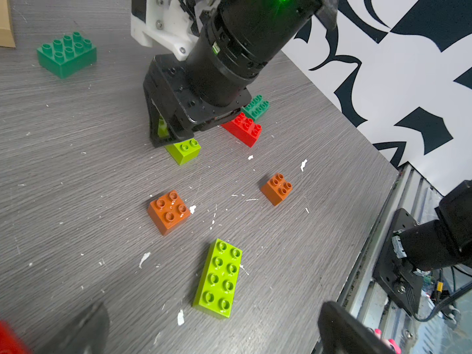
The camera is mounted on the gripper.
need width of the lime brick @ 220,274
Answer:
About 0.034m.
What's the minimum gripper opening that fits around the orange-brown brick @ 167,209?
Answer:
About 0.036m.
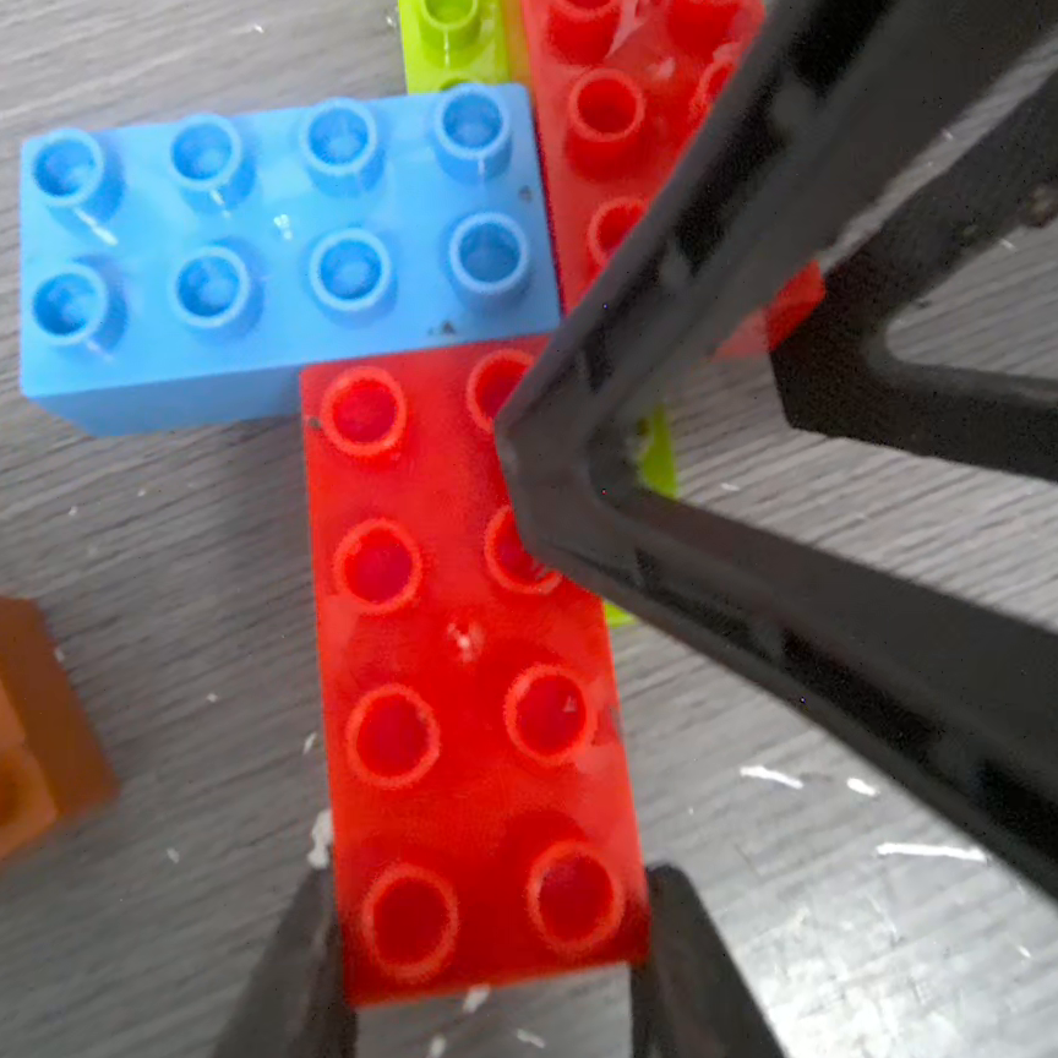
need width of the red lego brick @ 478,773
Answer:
About 0.030m.
